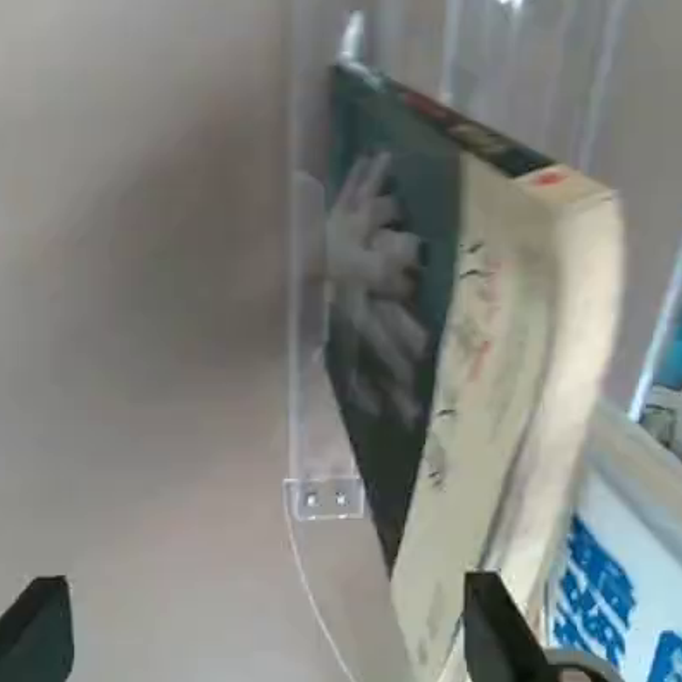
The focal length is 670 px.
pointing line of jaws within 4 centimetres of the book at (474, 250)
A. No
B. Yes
A.
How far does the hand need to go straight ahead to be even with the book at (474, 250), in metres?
0.019 metres
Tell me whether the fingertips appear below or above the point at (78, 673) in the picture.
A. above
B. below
A.
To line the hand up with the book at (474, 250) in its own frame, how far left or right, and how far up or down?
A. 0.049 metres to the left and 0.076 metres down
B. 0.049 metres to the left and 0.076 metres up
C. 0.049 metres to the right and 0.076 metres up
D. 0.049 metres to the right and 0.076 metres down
C.
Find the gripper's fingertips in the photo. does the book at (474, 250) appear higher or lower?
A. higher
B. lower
A.
